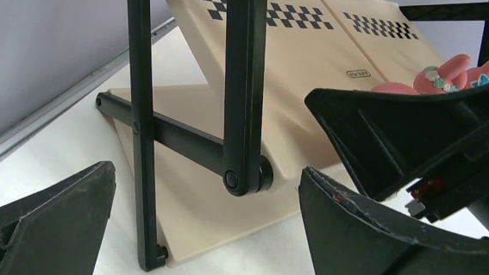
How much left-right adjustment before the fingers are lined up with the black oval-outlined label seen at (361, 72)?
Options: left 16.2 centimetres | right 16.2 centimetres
right 16.2 centimetres

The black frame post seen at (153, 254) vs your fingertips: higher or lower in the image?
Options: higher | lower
lower

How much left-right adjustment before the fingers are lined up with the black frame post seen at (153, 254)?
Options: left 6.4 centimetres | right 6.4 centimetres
left 6.4 centimetres

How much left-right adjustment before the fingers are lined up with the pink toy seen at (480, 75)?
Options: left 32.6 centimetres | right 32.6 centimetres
right 32.6 centimetres

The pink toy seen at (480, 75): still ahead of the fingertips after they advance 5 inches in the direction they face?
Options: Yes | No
Yes

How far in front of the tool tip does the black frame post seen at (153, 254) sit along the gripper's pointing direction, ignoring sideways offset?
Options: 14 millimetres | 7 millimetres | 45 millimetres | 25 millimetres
45 millimetres

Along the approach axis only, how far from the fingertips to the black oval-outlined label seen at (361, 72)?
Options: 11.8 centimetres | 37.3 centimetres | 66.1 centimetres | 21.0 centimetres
21.0 centimetres

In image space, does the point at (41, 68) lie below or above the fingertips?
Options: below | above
above

